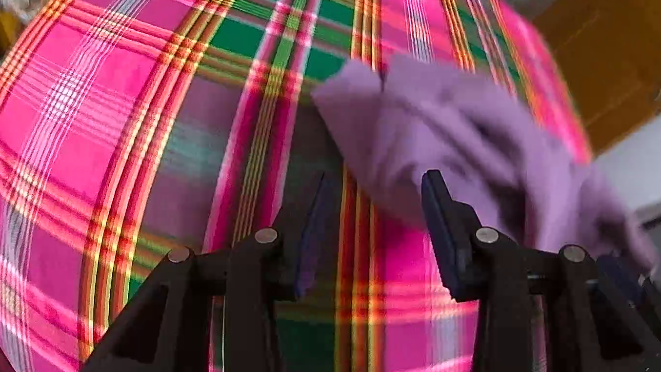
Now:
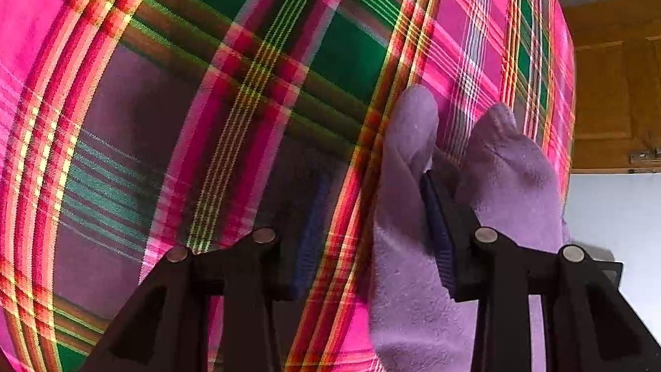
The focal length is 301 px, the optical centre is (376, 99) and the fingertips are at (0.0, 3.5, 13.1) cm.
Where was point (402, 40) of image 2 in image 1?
[359, 55]
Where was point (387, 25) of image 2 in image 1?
[345, 48]
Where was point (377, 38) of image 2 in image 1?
[341, 56]
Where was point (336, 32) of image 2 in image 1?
[313, 57]
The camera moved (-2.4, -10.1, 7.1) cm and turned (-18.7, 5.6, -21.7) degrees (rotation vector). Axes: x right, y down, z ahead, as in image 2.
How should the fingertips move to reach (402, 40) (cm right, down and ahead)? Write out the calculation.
In image 1: (359, 55)
Lens distortion: small
Without the rotation = (359, 55) rotated by (18.7, -5.6, 21.7) degrees = (366, -63)
Shift in y = -63 - 40 = -103 px
Pixels from centre = -63 - 99 = -162 px
Depth = (focal length · move down - pixels from centre · move ahead) / shift = (301 · (-10.1) - (-162) · 7.1) / (-103) = (-3040.1 - (-1150.2)) / (-103) = -1889.9 / (-103) = 18.3 cm
Right of the camera = (x - centre x) · depth / focal length = (402 - 376) · 18.3 / 301 = 1.6 cm
Down from the camera = (y - centre y) · depth / focal length = (40 - 99) · 18.3 / 301 = -3.6 cm
From the fingertips = (right, down, depth) - fingertips = (1.6, -3.6, 18.3) - (0.0, 3.5, 13.1) = (1.6, -7.1, 5.2) cm
Between the fingers? no
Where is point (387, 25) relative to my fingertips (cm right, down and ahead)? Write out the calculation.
In image 1: (345, 48)
Lens distortion: small
Without the rotation = (345, 48) rotated by (18.7, -5.6, 21.7) degrees = (354, -78)
Shift in y = -78 - 25 = -103 px
Pixels from centre = -78 - 99 = -177 px
Depth = (focal length · move down - pixels from centre · move ahead) / shift = (301 · (-10.1) - (-177) · 7.1) / (-103) = (-3040.1 - (-1256.7)) / (-103) = -1783.4 / (-103) = 17.3 cm
Right of the camera ≈ 0.6 cm
Down from the camera ≈ -4.4 cm
From the fingertips = (right, down, depth) - fingertips = (0.6, -4.4, 17.3) - (0.0, 3.5, 13.1) = (0.6, -7.9, 4.2) cm
Between the fingers? no
